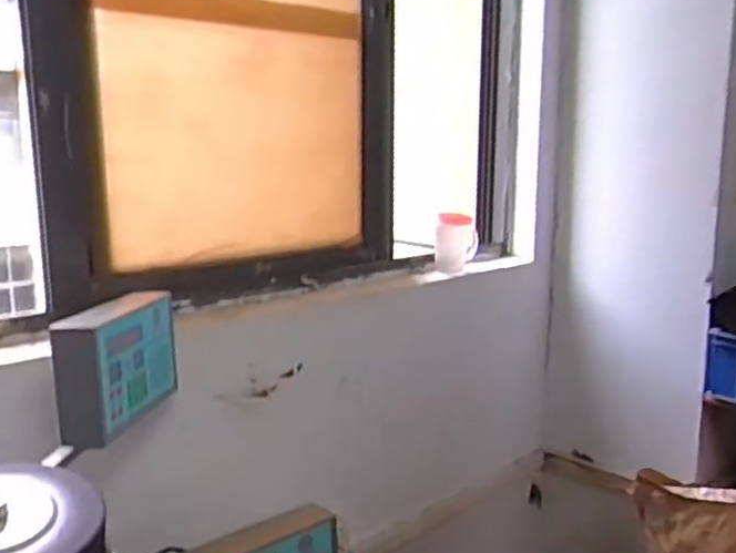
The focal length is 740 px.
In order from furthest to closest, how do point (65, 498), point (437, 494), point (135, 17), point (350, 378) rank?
point (437, 494) > point (350, 378) > point (135, 17) > point (65, 498)

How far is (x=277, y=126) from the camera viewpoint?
4.104ft

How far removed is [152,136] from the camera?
3.836ft

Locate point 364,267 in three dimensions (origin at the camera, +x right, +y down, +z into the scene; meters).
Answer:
(-0.008, -0.018, 1.486)

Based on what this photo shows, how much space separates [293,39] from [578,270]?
2.997 ft

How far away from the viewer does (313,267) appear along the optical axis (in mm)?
1375

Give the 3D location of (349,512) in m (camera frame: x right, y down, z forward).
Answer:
(-0.035, 0.456, 1.436)

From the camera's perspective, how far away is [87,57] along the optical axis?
1.10 m

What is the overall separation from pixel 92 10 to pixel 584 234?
1177 millimetres

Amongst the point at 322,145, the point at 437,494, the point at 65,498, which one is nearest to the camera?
the point at 65,498

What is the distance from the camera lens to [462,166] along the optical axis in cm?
172.0

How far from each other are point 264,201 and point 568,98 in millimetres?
788

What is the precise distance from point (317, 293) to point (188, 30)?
1.628ft

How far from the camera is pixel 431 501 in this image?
1655mm

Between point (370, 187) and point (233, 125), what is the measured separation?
13.38 inches

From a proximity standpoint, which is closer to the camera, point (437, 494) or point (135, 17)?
point (135, 17)

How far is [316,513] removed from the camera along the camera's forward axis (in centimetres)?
99.8

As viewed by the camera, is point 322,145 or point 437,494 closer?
point 322,145

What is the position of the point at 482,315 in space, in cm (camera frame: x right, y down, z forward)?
(26.1, 8.8, 169.4)

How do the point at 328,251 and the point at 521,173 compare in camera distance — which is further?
the point at 521,173

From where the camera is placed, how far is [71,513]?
481 mm

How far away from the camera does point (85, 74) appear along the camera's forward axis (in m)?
1.10

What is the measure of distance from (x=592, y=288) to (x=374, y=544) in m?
0.76
